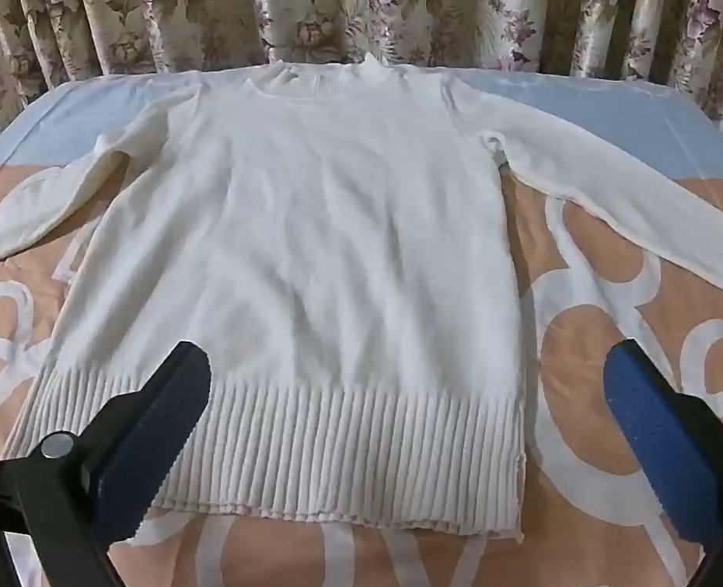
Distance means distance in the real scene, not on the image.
Estimate the distance that separates point x=151, y=120 and point x=601, y=573. Tell me briefly. Answer: Close to 59.6 centimetres.
What distance separates point x=372, y=13 from the camera? Tell me briefly. Answer: 69.1 centimetres from the camera.
Distance from point x=96, y=257 to point x=372, y=13? Tell me briefly. Answer: 58.9 centimetres
How far does point x=192, y=507 sit from point x=244, y=579? Tell me briefly. Answer: About 5.2 centimetres, straight-line.
What's the distance to point x=244, y=579 from the camera position? Tell me briefly. Answer: Roughly 22.3 centimetres.
What's the depth of point x=192, y=507 in this frame? Answer in a sentence. Answer: It's about 25.0 centimetres away.
